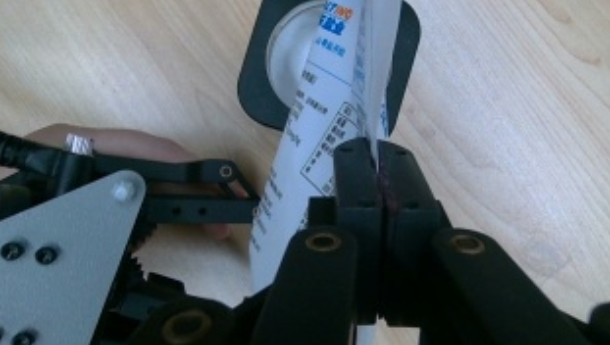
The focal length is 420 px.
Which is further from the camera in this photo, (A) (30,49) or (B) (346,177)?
(A) (30,49)

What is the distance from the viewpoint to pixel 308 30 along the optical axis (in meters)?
0.19

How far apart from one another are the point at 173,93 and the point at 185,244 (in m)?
0.10

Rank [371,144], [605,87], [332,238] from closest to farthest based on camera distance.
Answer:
[332,238] < [371,144] < [605,87]

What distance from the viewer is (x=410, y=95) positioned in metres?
0.27

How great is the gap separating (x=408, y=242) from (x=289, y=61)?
0.13 meters

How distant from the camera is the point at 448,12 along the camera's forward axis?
266 mm

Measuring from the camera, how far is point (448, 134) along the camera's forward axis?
0.27 meters

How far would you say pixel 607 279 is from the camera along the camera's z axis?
0.871 feet

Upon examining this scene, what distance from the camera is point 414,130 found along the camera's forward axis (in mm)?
269

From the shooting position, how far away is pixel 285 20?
189mm

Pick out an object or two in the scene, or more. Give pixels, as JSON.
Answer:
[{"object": "round white cup", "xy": [299, 44]}]

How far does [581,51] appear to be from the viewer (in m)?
0.26

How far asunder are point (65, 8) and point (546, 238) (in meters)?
0.34

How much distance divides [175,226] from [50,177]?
112 millimetres

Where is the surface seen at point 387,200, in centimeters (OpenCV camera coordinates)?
(1.6, 0.6, 8.3)

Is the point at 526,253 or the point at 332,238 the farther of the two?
the point at 526,253

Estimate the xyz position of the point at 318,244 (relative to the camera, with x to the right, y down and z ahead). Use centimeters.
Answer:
(0.3, 1.3, 7.5)
